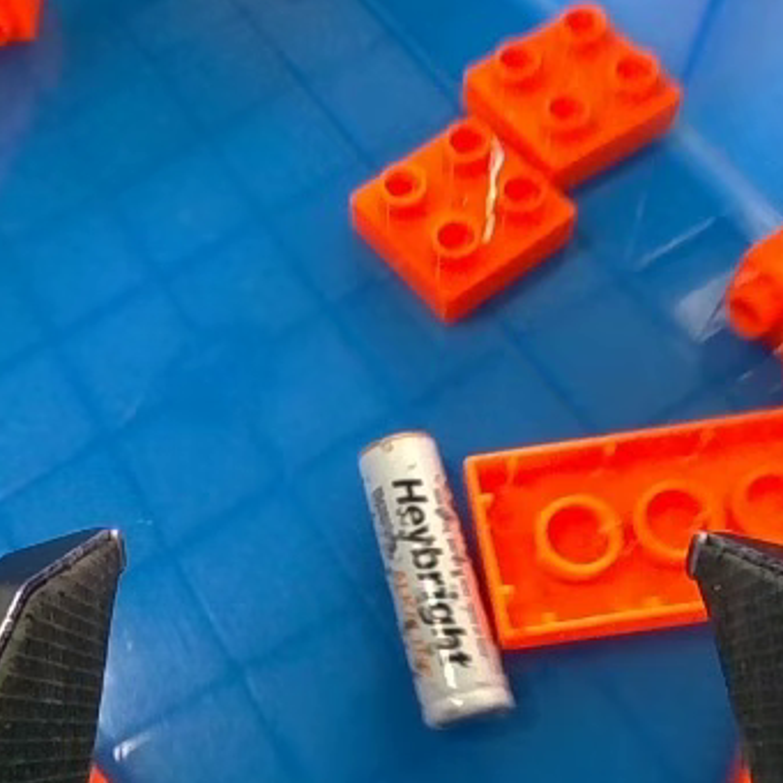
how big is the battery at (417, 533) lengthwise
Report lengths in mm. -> 44 mm.
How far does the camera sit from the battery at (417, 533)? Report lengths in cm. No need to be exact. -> 14 cm.
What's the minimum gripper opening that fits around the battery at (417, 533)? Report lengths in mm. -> 12 mm.
